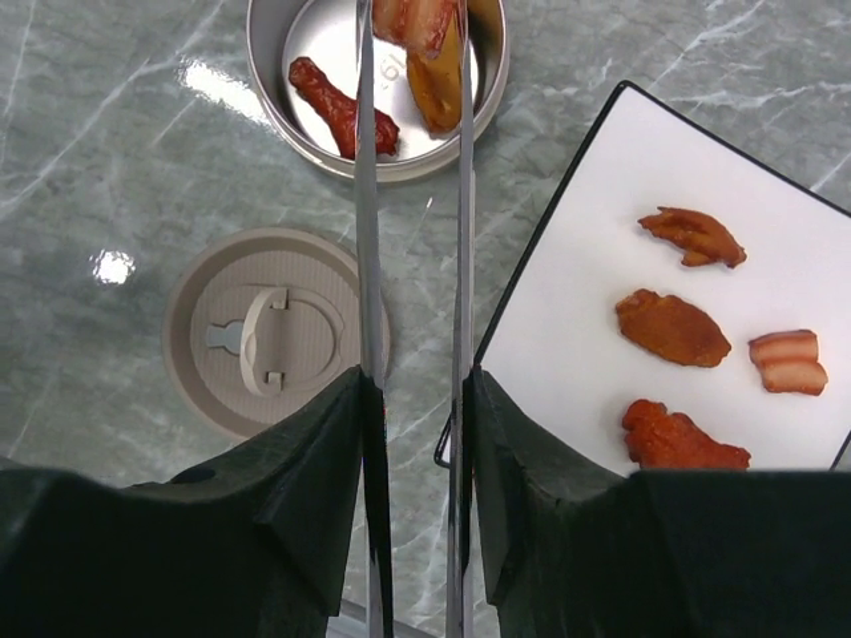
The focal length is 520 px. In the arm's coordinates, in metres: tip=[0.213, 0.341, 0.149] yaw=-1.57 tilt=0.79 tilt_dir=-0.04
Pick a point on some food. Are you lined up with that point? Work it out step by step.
Food: pixel (672, 328)
Going straight down, the gripper lands at: (418, 327)
Error right in the picture: about 0.133 m
Error up in the picture: about 0.001 m
Picture right, in the arm's axes = (cos(yaw), sin(yaw)) = (cos(-1.57), sin(-1.57)) = (0.001, -1.000)
Picture up, in the arm's axes = (-sin(yaw), cos(yaw)) = (1.000, 0.001)
Move = error right * picture right + error up * picture up = 0.133 * (0.001, -1.000) + 0.001 * (1.000, 0.001) = (0.001, -0.133) m
Target = tip + move = (0.213, 0.341) + (0.001, -0.133) = (0.214, 0.208) m
Distance to move = sqrt(0.001^2 + (-0.133)^2) = 0.133 m
Lined up (within 0.02 m)? 0.133 >= 0.02, so no
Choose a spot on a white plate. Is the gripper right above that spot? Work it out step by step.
White plate: pixel (556, 352)
Going straight down, the gripper lands at: (418, 327)
Error right in the picture: about 0.073 m
Error up in the picture: about -0.012 m
Picture right, in the arm's axes = (cos(yaw), sin(yaw)) = (cos(-1.57), sin(-1.57)) = (0.001, -1.000)
Picture up, in the arm's axes = (-sin(yaw), cos(yaw)) = (1.000, 0.001)
Move = error right * picture right + error up * picture up = 0.073 * (0.001, -1.000) + (-0.012) * (1.000, 0.001) = (-0.012, -0.073) m
Target = tip + move = (0.213, 0.341) + (-0.012, -0.073) = (0.201, 0.268) m
Distance to move = sqrt((-0.012)^2 + (-0.073)^2) = 0.074 m
Lined up (within 0.02 m)? 0.074 >= 0.02, so no
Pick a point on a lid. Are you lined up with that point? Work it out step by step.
Lid: pixel (282, 285)
Going straight down, the gripper lands at: (418, 327)
Error right in the picture: about -0.069 m
Error up in the picture: about 0.024 m
Picture right, in the arm's axes = (cos(yaw), sin(yaw)) = (cos(-1.57), sin(-1.57)) = (0.001, -1.000)
Picture up, in the arm's axes = (-sin(yaw), cos(yaw)) = (1.000, 0.001)
Move = error right * picture right + error up * picture up = -0.069 * (0.001, -1.000) + 0.024 * (1.000, 0.001) = (0.024, 0.069) m
Target = tip + move = (0.213, 0.341) + (0.024, 0.069) = (0.237, 0.410) m
Distance to move = sqrt(0.024^2 + 0.069^2) = 0.073 m
Lined up (within 0.02 m)? 0.073 >= 0.02, so no
